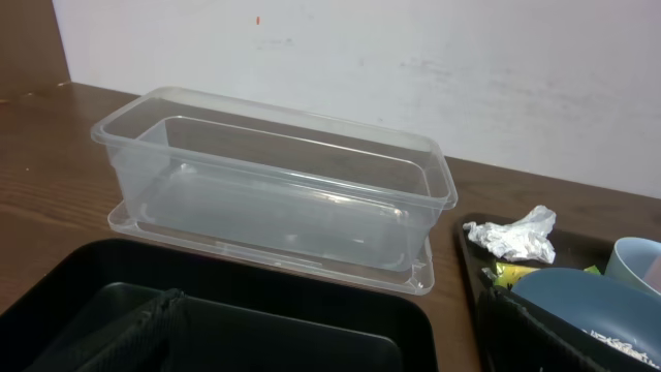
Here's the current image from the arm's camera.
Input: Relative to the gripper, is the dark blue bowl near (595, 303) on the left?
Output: No
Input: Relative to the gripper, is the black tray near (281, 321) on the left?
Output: Yes
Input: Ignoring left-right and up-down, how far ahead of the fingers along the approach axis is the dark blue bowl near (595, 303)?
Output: 15.9 cm
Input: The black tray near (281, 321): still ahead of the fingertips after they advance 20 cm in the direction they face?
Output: No
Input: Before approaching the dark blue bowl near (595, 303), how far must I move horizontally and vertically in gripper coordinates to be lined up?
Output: 24.5 cm right / 16.1 cm down
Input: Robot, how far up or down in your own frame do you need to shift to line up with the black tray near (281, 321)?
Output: 14.7 cm down
